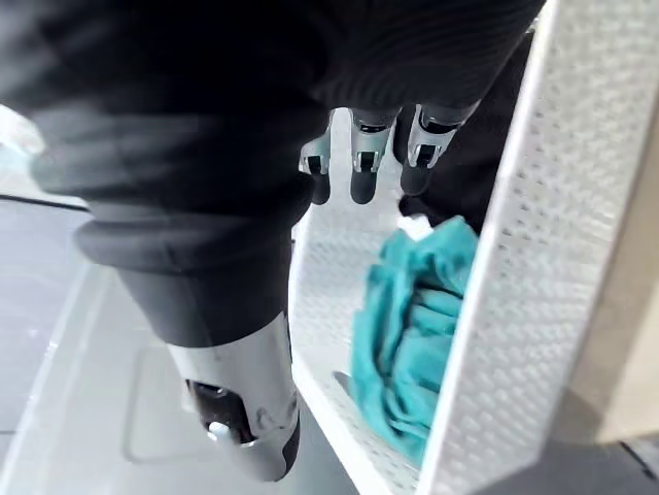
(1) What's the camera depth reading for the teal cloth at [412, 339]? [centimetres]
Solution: 25.7 centimetres
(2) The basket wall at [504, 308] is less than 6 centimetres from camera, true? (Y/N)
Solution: N
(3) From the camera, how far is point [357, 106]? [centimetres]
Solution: 7.7 centimetres
